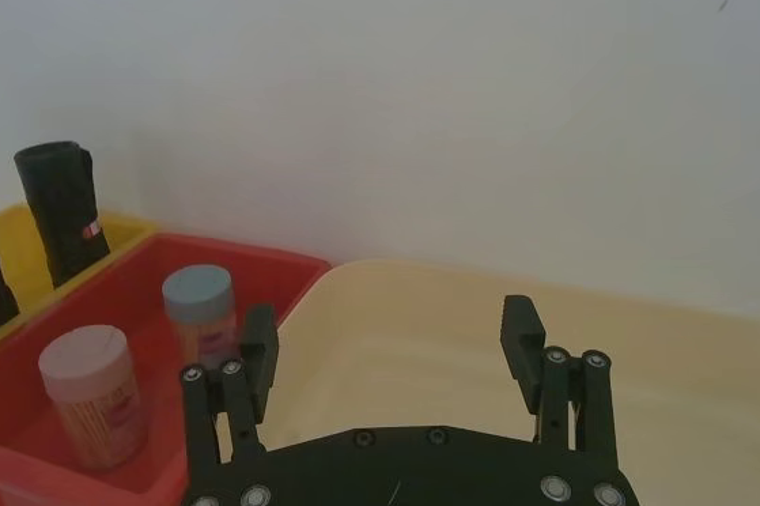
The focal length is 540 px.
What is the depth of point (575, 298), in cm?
40.1
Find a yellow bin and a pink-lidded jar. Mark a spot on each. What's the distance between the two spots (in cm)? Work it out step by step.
Yellow bin: at (19, 249), depth ≈ 51.1 cm
Pink-lidded jar: at (86, 366), depth ≈ 31.4 cm
Difference in the image plane ≈ 17.8 cm
Depth difference = 51.1 - 31.4 = 19.7 cm
Total distance = sqrt(difference in the image plane^2 + depth difference^2) = sqrt(17.8^2 + 19.7^2) = 26.6 cm
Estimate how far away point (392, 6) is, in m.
0.37
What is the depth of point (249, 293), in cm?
47.5
